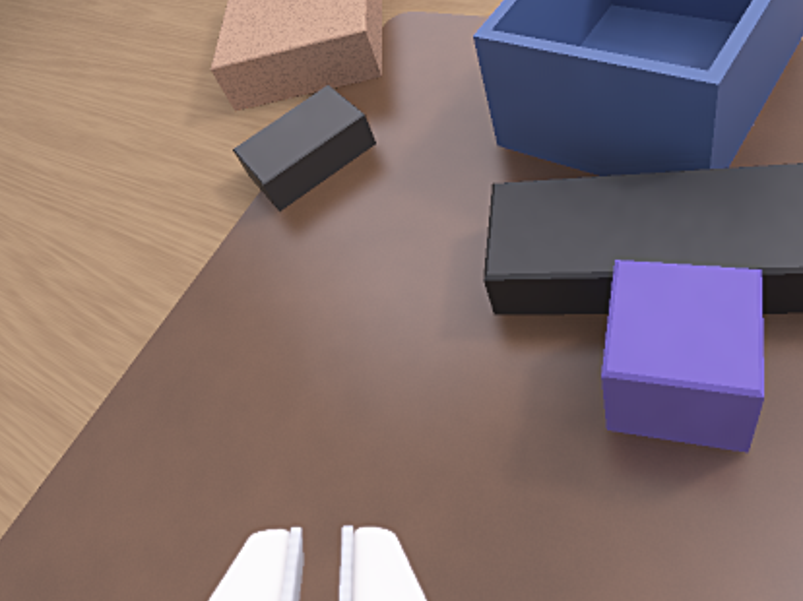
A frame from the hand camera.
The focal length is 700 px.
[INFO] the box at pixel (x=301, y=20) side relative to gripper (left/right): Left.
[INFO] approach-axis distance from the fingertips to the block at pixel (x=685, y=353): 7.5 cm.
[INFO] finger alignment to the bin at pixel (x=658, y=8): 15.2 cm to the right, then 8.4 cm up.
